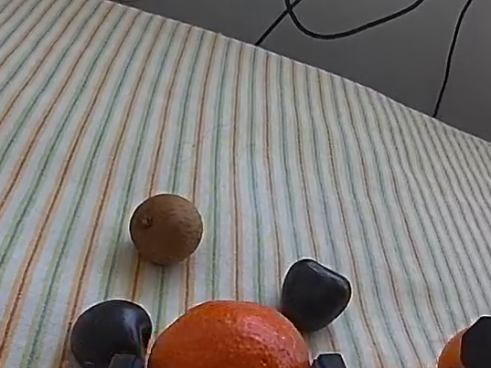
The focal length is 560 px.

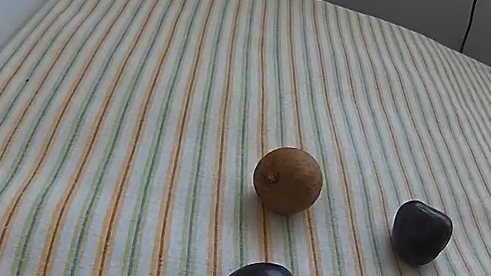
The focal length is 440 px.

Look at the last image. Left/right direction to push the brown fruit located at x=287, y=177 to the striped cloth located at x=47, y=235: left.
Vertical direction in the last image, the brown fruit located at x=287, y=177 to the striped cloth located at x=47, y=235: down.
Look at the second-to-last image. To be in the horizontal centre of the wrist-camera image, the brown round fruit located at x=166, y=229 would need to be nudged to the right.
